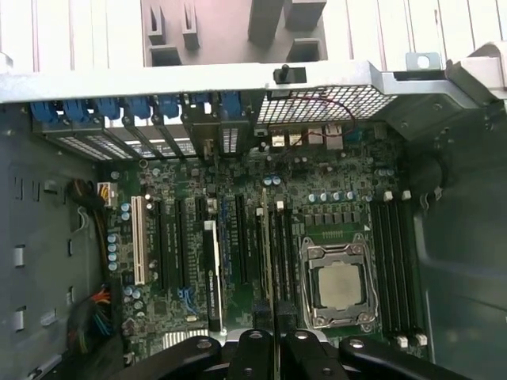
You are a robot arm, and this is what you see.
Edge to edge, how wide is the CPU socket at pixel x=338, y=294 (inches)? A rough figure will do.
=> 3 in.
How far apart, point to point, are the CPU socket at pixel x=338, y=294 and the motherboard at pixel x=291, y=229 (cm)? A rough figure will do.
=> 8 cm.
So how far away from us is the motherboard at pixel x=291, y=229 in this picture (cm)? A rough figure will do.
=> 33 cm.
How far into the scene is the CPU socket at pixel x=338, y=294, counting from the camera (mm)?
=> 319 mm.
